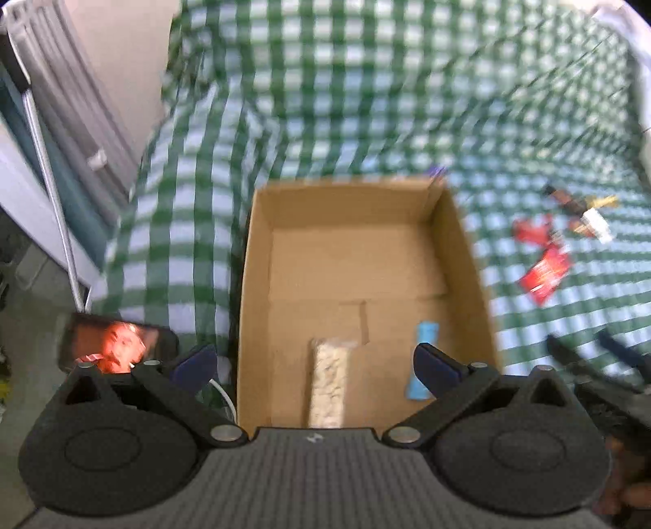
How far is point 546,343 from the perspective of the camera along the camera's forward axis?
1.251 feet

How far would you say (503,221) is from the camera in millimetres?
505

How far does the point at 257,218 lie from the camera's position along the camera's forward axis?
402 mm

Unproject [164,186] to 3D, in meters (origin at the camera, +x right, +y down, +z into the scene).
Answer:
(-0.211, -0.118, 0.370)

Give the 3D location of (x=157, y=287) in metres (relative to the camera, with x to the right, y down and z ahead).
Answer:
(-0.175, 0.017, 0.300)

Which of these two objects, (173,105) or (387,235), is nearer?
(387,235)

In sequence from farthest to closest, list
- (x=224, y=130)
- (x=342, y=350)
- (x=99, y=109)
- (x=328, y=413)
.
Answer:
(x=99, y=109), (x=224, y=130), (x=342, y=350), (x=328, y=413)

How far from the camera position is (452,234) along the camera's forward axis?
15.40 inches

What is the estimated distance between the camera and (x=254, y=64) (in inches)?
19.02

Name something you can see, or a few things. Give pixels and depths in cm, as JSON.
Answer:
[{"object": "blue stick", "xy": [427, 333], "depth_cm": 38.9}, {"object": "pale bar", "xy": [329, 384], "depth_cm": 34.1}, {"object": "open cardboard box", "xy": [357, 228], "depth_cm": 48.4}]

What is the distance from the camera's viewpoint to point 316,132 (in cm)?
60.7

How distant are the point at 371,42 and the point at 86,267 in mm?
1065

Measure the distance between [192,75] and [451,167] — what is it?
59.3cm

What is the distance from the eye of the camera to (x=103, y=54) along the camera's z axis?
51.2 cm

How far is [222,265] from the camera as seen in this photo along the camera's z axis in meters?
0.358

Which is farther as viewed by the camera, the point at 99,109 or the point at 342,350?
the point at 99,109

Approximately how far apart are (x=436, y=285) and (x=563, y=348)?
0.869 feet

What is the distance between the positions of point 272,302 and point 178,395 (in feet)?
1.163
